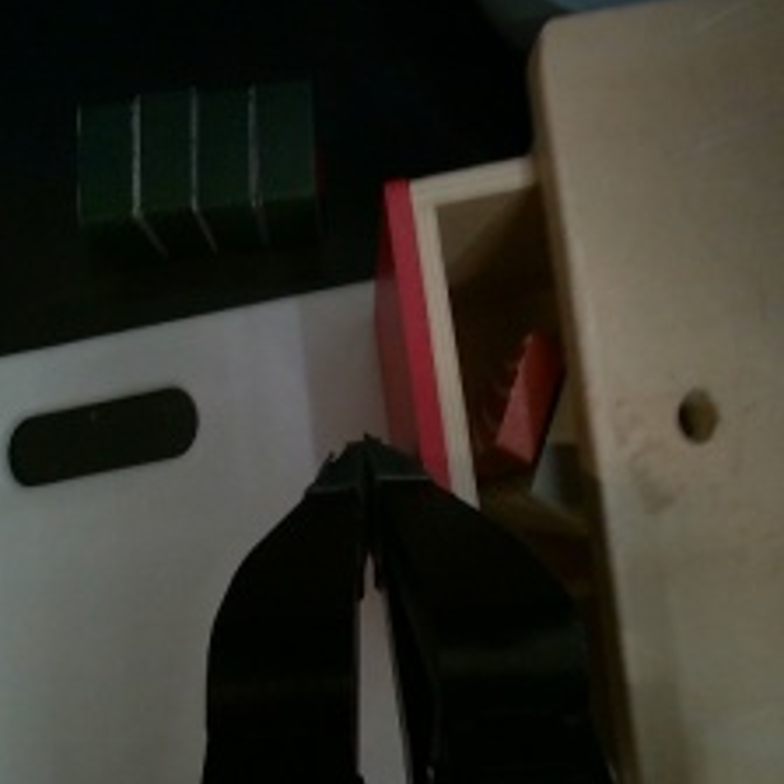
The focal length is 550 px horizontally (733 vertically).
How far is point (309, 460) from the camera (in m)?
0.231
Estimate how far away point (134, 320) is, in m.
0.241
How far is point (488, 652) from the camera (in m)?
0.072
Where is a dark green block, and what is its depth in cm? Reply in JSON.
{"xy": [288, 169], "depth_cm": 20.6}
